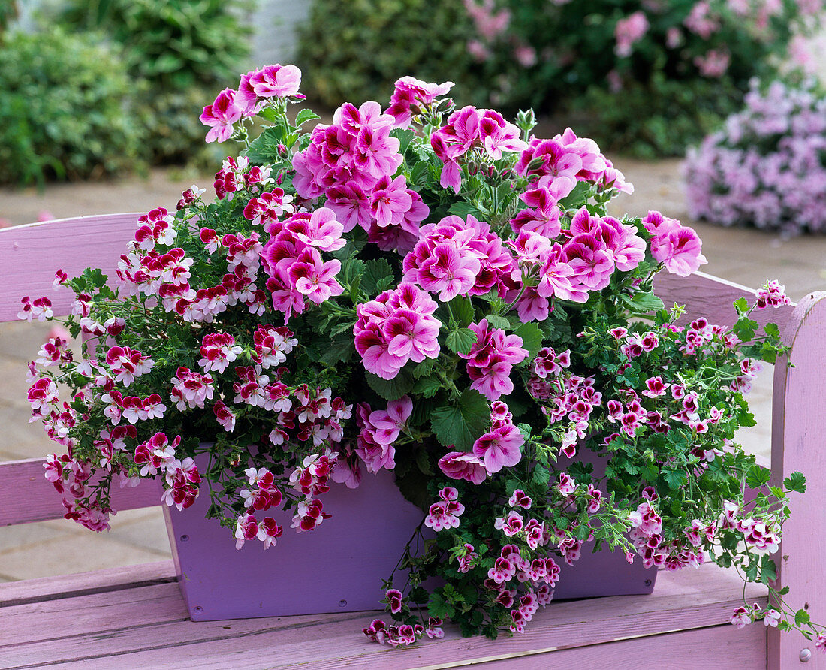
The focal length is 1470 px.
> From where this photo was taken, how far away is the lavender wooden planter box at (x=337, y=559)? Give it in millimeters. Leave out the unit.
1469
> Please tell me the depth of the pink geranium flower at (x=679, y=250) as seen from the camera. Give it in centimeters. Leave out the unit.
144.0
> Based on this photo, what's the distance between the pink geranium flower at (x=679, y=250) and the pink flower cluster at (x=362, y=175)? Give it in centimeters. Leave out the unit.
32.1
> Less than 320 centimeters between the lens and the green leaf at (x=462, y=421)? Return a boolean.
True
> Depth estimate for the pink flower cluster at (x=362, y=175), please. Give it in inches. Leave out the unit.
54.4
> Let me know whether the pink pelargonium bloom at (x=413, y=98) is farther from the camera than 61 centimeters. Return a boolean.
True
